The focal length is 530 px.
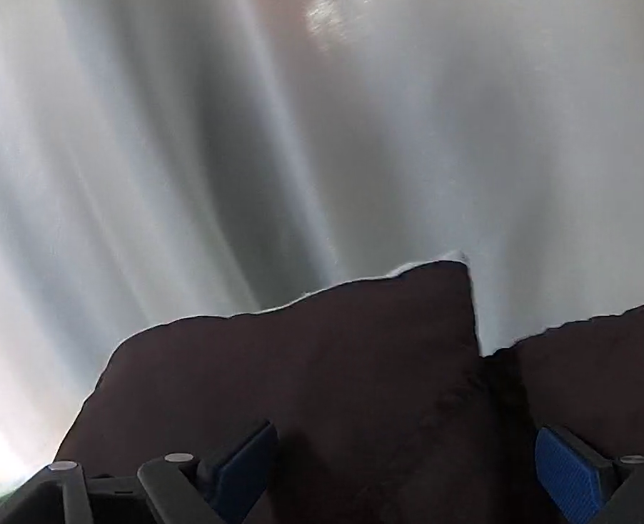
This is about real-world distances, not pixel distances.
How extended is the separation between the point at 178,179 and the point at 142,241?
8.4 centimetres

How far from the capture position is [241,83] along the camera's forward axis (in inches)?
18.22

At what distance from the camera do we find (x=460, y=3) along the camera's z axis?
1.368 ft

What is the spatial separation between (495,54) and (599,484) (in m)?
0.42

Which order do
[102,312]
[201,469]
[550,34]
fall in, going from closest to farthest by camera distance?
[201,469], [550,34], [102,312]

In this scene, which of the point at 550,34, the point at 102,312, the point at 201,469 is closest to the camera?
the point at 201,469

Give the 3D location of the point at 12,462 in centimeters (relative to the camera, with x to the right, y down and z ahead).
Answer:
(-51.6, 29.9, 71.5)

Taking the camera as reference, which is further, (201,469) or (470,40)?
(470,40)

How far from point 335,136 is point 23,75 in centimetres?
34.8

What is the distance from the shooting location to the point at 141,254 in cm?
51.8

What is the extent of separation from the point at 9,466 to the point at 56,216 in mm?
473

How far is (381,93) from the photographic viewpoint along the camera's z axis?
454mm

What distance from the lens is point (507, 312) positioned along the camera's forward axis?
48.0 cm

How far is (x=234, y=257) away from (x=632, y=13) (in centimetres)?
42.9

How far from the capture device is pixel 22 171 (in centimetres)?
52.5

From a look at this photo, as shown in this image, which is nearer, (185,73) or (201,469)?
(201,469)

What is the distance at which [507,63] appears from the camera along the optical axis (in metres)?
0.42

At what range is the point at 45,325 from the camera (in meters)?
0.59

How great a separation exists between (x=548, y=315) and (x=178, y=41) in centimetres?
43.3

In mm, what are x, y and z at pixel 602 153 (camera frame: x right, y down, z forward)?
(247, -104, 425)

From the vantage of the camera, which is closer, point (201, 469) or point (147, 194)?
point (201, 469)

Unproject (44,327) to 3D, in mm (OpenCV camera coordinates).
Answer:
(-345, 69, 592)

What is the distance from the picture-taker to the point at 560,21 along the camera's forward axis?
40.1cm
